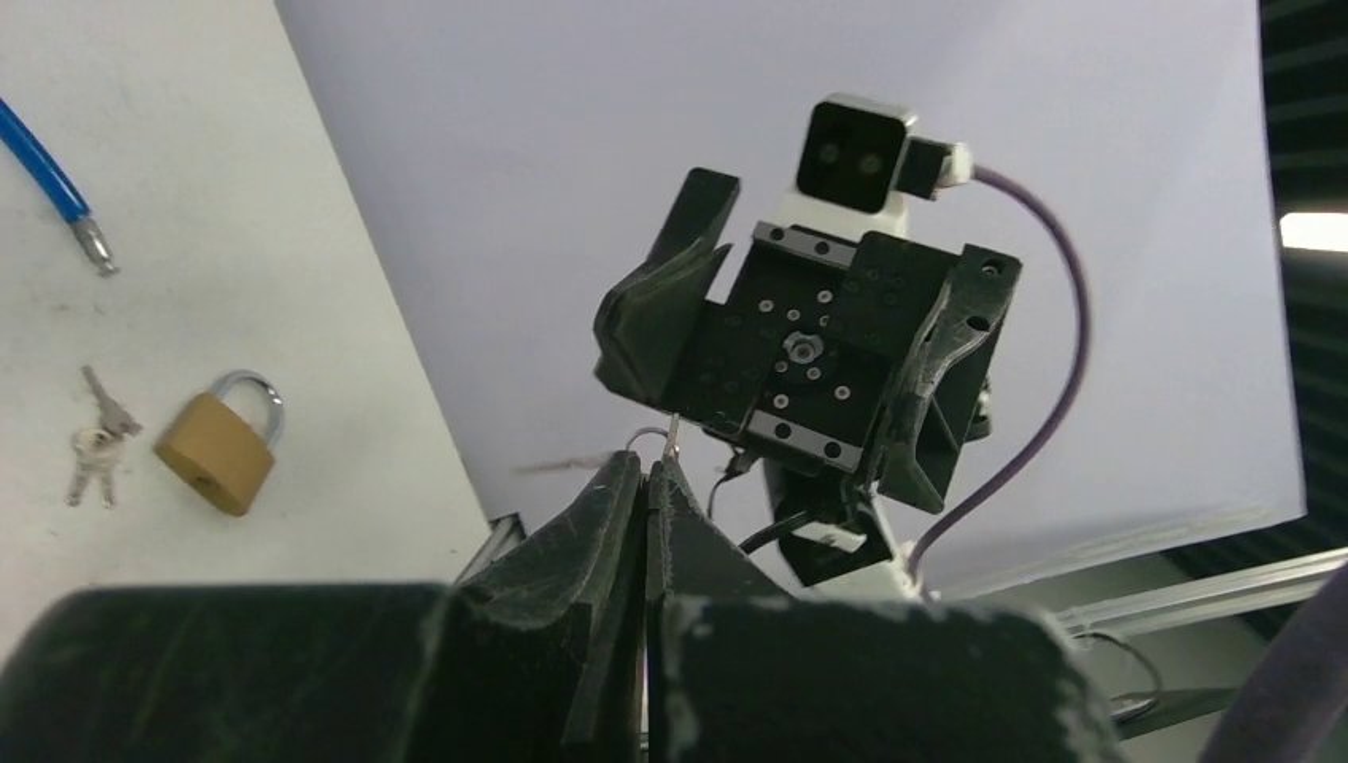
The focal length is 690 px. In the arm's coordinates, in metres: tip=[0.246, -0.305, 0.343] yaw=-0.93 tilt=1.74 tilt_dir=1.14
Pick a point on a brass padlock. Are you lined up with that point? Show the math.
Brass padlock: at (212, 449)
Spot straight below the gripper: left of the image
Offset right in the image: about 0.015 m
Offset up in the image: about 0.244 m
Image right, in the arm's axes = (cos(yaw), sin(yaw)) = (cos(-0.93), sin(-0.93)) = (0.598, -0.802)
Image up, in the arm's axes = (-sin(yaw), cos(yaw)) = (0.802, 0.598)
Move = offset right * image right + offset up * image up = 0.015 * (0.598, -0.802) + 0.244 * (0.802, 0.598) = (0.205, 0.134) m
Target = tip + move = (0.246, -0.305) + (0.205, 0.134) = (0.451, -0.171) m
Distance to move = sqrt(0.205^2 + 0.134^2) = 0.245 m
Lined up (within 0.02 m)? 0.245 >= 0.02, so no
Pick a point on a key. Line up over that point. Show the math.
Key: at (115, 420)
Spot straight below the gripper: left of the image
Offset right in the image: about -0.026 m (as if seen from straight overhead; perspective puts the point's pixel right of the landing spot)
Offset up in the image: about 0.215 m
Image right, in the arm's axes = (cos(yaw), sin(yaw)) = (cos(-0.93), sin(-0.93)) = (0.598, -0.802)
Image up, in the arm's axes = (-sin(yaw), cos(yaw)) = (0.802, 0.598)
Move = offset right * image right + offset up * image up = -0.026 * (0.598, -0.802) + 0.215 * (0.802, 0.598) = (0.157, 0.149) m
Target = tip + move = (0.246, -0.305) + (0.157, 0.149) = (0.403, -0.156) m
Distance to move = sqrt(0.157^2 + 0.149^2) = 0.216 m
Already lined up (within 0.02 m)? 0.216 >= 0.02, so no
